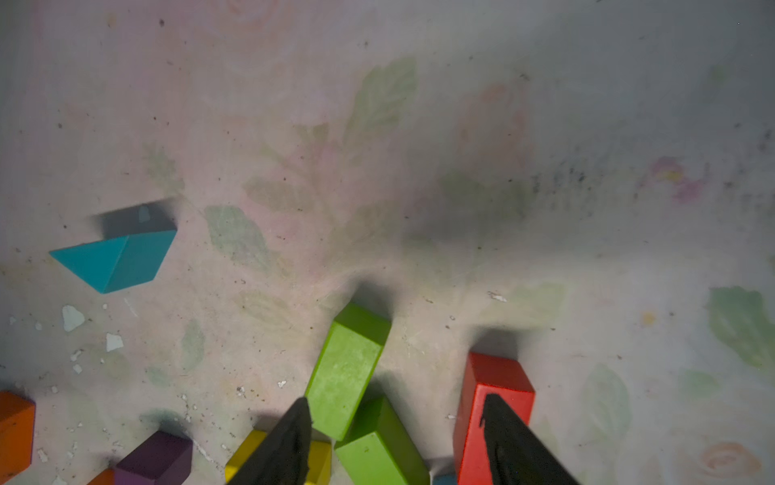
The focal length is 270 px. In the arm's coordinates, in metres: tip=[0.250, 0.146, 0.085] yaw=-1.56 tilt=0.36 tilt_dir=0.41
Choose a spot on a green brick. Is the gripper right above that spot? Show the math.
Green brick: pixel (353, 346)
Going straight down, the gripper lands at: (407, 319)
Offset right in the picture ≈ -0.026 m
Offset up in the picture ≈ -0.004 m
Picture right, in the arm's axes = (cos(yaw), sin(yaw)) = (cos(-1.56), sin(-1.56)) = (0.011, -1.000)
Picture up, in the arm's axes = (-sin(yaw), cos(yaw)) = (1.000, 0.011)
Move = offset right × picture right + offset up × picture up = -0.026 × (0.011, -1.000) + (-0.004) × (1.000, 0.011) = (-0.004, 0.026) m
Goal = tip + move = (0.250, 0.146) + (-0.004, 0.026) = (0.246, 0.172) m
Length of the move = √((-0.004)² + 0.026²) = 0.026 m
Lined up (within 0.02 m)? 0.026 ≥ 0.02, so no
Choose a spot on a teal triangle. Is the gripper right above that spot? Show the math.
Teal triangle: pixel (90, 260)
Going straight down, the gripper lands at: (407, 319)
Offset right in the picture ≈ -0.178 m
Offset up in the picture ≈ 0.035 m
Picture right, in the arm's axes = (cos(yaw), sin(yaw)) = (cos(-1.56), sin(-1.56)) = (0.011, -1.000)
Picture up, in the arm's axes = (-sin(yaw), cos(yaw)) = (1.000, 0.011)
Move = offset right × picture right + offset up × picture up = -0.178 × (0.011, -1.000) + 0.035 × (1.000, 0.011) = (0.033, 0.178) m
Goal = tip + move = (0.250, 0.146) + (0.033, 0.178) = (0.283, 0.324) m
Length of the move = √(0.033² + 0.178²) = 0.181 m
Lined up (within 0.02 m)? 0.181 ≥ 0.02, so no
